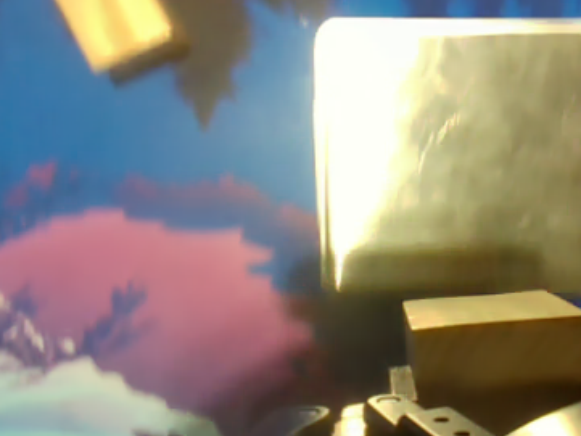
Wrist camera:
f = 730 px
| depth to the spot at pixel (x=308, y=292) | 28.7 cm |
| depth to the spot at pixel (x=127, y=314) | 29.1 cm |
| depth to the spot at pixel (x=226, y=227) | 28.6 cm |
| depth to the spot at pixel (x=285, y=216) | 28.4 cm |
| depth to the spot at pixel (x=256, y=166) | 28.3 cm |
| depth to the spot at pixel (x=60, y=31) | 28.1 cm |
